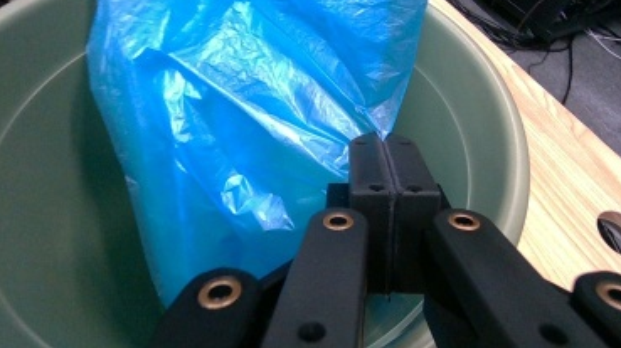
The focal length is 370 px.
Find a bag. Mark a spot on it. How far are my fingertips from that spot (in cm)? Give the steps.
Where the fingertips would meet: at (371, 168), depth ~ 11.2 cm
Bag: at (239, 54), depth ~ 14.8 cm
Forward = object depth - fingertip depth = 14.8 - 11.2 = 3.6 cm
Right of the fingertips ~ -5.1 cm
Down from the fingertips ~ -4.4 cm
Distance = sqrt(forward**2 + right**2 + down**2) = sqrt(3.6**2 + (-5.1)**2 + (-4.4)**2) = 7.6 cm
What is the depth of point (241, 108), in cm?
13.1
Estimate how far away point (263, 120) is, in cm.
12.9
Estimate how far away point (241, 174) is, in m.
0.12
